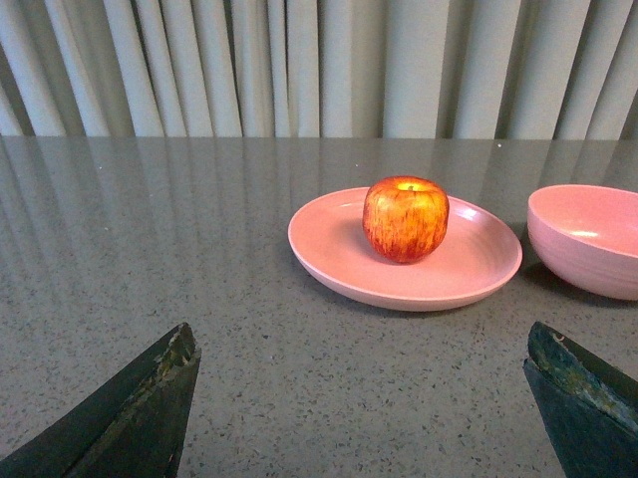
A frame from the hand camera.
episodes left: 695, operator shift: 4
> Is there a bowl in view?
Yes, there is a bowl in view.
> What is the depth value of the plate seen at 329,253, in cm? Format: JSON
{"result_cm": 34.3}
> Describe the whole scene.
A grey speckled table holds a pink plate with a round red and orange fruit on it, and a pink bowl stands to the right, partly out of view. Pale curtains or panels hang behind the table. Two dark gripper fingers reach in from the bottom corners.
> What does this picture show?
A red and orange apple-like fruit sits on a pink plate on a grey speckled table, with a pink bowl to the right.
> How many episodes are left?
695 episodes
